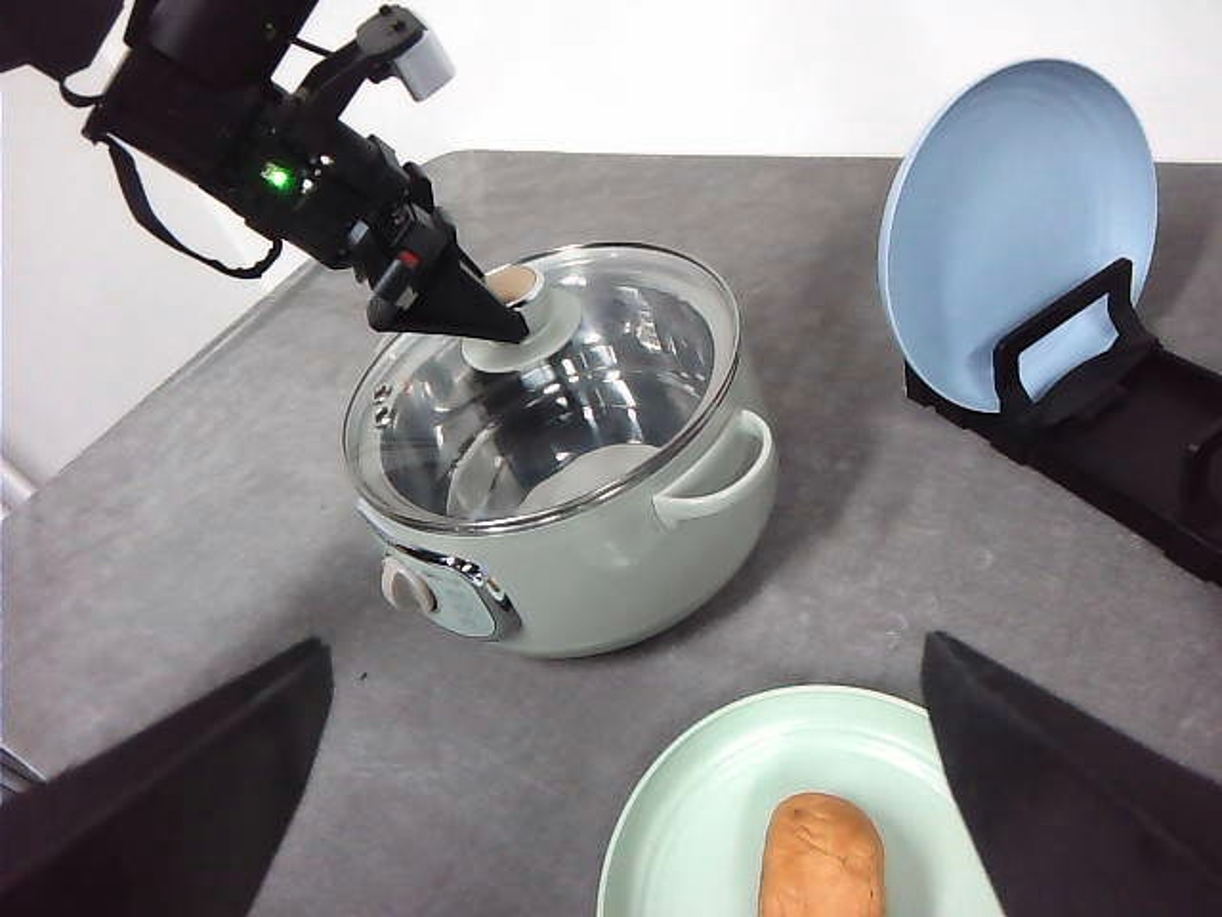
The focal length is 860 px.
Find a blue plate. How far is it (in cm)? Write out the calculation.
Pixel: (1024, 190)
Edges: (892, 321), (1139, 124)
Apparent size = sqrt((1139 - 892)^2 + (321 - 124)^2) = 316 px
Physical size ≈ 19.0 cm
Depth = focal length * physical size / apparent size = 860 * 19.0 / 316 = 51.7 cm
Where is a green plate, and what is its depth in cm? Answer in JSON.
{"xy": [684, 849], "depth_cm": 41.6}
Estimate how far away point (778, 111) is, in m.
0.84
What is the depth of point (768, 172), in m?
0.85
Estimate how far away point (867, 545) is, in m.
0.52
